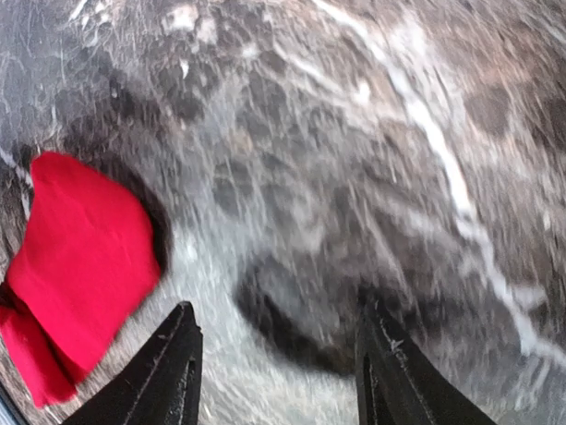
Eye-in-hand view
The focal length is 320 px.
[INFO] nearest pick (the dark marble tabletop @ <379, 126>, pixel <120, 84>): the dark marble tabletop @ <379, 126>
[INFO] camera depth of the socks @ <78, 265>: 111 millimetres
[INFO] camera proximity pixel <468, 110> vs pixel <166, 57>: pixel <468, 110>
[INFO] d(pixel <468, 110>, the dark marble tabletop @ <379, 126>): 28 millimetres
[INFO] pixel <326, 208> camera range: 93 millimetres
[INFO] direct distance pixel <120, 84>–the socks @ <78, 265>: 77 millimetres
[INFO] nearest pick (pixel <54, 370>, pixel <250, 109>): pixel <250, 109>
